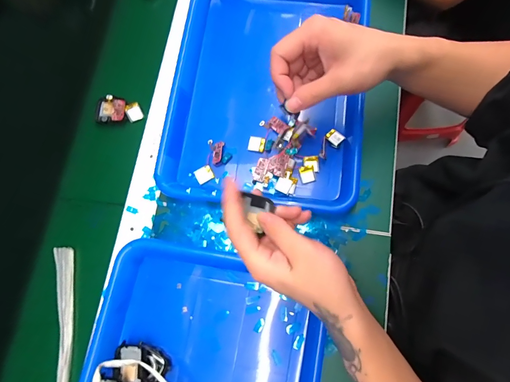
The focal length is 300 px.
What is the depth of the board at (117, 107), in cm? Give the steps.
Edge pixels: (96, 113), (143, 113)
True size: about 6.5 cm
Size in the image = 143 - 96 = 47 px
Distance from the camera = focal length * true size / size in the image = 300 * 6.5 / 47 = 41.5 cm
